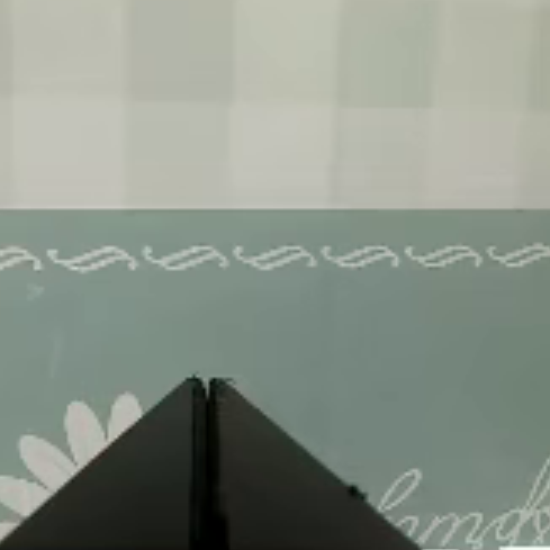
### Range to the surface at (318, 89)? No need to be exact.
31 cm.

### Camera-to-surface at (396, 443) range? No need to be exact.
35 cm.

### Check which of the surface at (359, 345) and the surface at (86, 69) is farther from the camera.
The surface at (359, 345).

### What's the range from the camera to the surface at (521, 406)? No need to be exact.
36 cm.

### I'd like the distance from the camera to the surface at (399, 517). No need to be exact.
35 cm.

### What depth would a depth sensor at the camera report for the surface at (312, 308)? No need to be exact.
33 cm.

